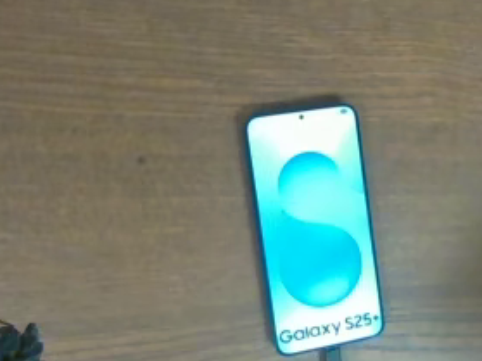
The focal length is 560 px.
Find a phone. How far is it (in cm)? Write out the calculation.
Pixel: (301, 140)
Edge pixels: (299, 111), (331, 345)
Apparent size = sqrt((331 - 299)^2 + (345 - 111)^2) = 236 px
Actual size ≈ 15.6 cm
Distance = focal length * actual size / apparent size = 560 * 15.6 / 236 = 37.0 cm
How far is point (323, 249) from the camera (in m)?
0.37
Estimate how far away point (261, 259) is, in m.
0.37
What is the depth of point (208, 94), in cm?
35.8
